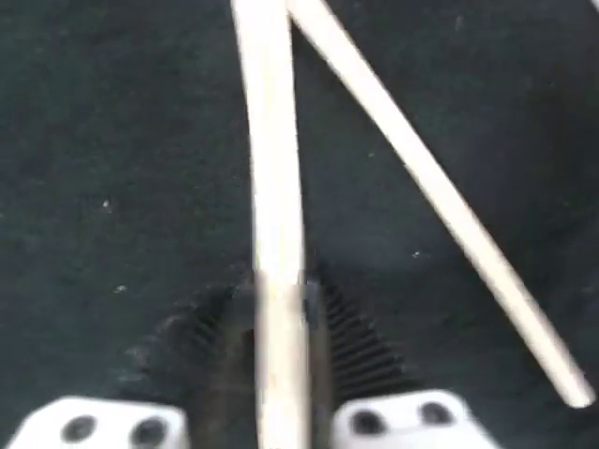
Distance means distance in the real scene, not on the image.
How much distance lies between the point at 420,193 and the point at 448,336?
0.045 metres

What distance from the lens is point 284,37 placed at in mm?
95

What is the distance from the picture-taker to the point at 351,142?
0.105m

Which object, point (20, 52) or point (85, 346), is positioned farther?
point (85, 346)

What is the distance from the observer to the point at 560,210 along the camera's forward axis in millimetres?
111

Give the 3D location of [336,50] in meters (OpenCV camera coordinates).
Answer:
(0.010, -0.038, 0.097)

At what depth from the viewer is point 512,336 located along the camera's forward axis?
0.409 feet

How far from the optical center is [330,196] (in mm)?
110

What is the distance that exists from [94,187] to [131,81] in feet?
0.093

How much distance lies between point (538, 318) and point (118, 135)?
124 mm

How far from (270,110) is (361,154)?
0.025 m

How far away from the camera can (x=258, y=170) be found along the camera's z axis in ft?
0.344

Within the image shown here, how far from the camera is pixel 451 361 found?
0.128 meters

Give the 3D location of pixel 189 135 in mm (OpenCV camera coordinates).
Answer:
(-26, -20, 104)

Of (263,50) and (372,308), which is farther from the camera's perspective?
(372,308)

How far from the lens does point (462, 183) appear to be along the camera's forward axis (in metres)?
0.109

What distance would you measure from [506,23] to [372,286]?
0.072 metres

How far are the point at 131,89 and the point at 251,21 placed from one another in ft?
0.105

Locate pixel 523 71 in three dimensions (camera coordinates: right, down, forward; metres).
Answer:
(0.054, -0.034, 0.100)

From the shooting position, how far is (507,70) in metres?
0.100

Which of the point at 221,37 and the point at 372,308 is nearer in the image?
the point at 221,37
